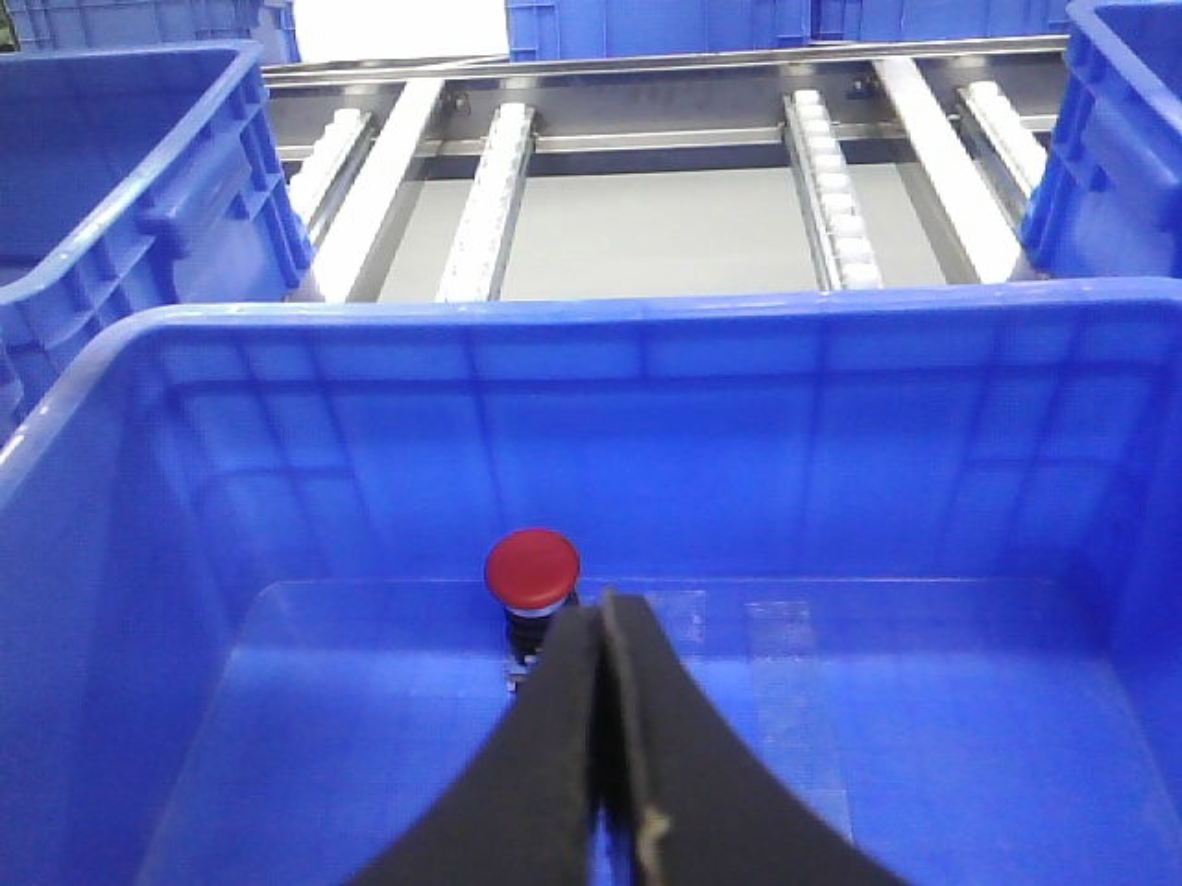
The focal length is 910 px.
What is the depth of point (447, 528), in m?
0.435
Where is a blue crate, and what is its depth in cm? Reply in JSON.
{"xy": [892, 512], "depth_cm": 41.1}
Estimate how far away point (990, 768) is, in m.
0.372
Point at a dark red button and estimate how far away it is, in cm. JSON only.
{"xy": [530, 571], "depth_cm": 36.7}
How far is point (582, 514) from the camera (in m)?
0.422
